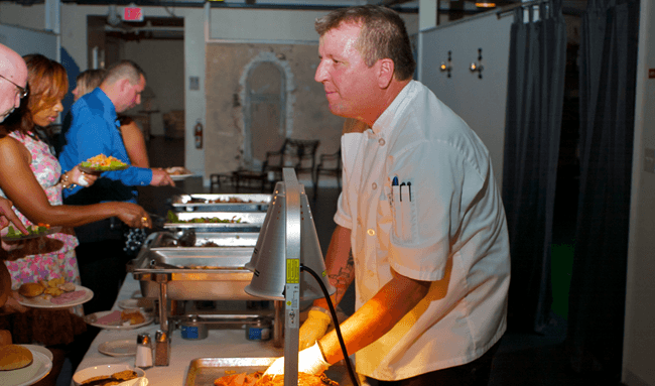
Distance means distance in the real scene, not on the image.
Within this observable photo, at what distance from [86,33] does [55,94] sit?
25.1 feet

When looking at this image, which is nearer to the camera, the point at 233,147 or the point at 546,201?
the point at 546,201

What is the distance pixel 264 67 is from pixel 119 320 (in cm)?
770

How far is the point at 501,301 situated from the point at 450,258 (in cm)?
19

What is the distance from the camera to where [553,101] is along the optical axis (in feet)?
11.2

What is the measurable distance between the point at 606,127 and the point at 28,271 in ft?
8.69

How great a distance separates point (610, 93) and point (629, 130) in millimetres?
205

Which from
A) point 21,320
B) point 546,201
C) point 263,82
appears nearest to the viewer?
point 21,320

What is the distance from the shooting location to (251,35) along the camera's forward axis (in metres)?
9.31

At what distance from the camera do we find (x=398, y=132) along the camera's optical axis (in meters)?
1.27

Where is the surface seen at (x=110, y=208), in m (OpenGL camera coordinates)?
(-0.81, -0.06, -2.27)

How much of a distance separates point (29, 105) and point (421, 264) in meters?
1.84

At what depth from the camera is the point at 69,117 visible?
10.3 ft

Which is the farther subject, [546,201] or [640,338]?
[546,201]

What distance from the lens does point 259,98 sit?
30.7ft

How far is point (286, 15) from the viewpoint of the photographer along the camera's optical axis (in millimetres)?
9328

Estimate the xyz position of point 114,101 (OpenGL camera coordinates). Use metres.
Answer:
(-1.12, 0.48, -3.19)

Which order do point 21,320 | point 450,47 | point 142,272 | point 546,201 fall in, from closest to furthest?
1. point 142,272
2. point 21,320
3. point 546,201
4. point 450,47

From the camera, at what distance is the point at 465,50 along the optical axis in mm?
5094

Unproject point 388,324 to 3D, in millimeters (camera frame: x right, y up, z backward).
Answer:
(123, -263, -1224)

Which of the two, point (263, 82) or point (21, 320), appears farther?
point (263, 82)

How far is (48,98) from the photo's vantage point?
2.41m

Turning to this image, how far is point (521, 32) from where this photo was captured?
12.3 feet
